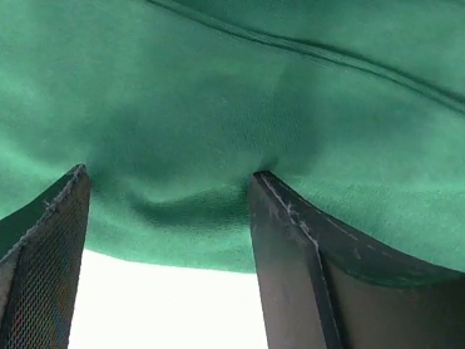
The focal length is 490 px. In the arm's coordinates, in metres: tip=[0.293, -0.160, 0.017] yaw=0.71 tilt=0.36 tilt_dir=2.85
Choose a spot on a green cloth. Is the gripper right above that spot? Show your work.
Green cloth: at (174, 1)
Spot straight below the gripper: (172, 176)
Offset right in the picture ≈ -0.001 m
Offset up in the picture ≈ 0.051 m
Picture right, in the arm's axes = (cos(yaw), sin(yaw)) = (cos(0.71), sin(0.71)) = (0.758, 0.652)
Picture up, in the arm's axes = (-sin(yaw), cos(yaw)) = (-0.652, 0.758)
Move = offset right * picture right + offset up * picture up = -0.001 * (0.758, 0.652) + 0.051 * (-0.652, 0.758) = (-0.034, 0.038) m
Target = tip + move = (0.293, -0.160) + (-0.034, 0.038) = (0.259, -0.122) m
Length of the move = sqrt((-0.034)^2 + 0.038^2) = 0.051 m
Lined up (within 0.02 m)? 0.051 >= 0.02, so no
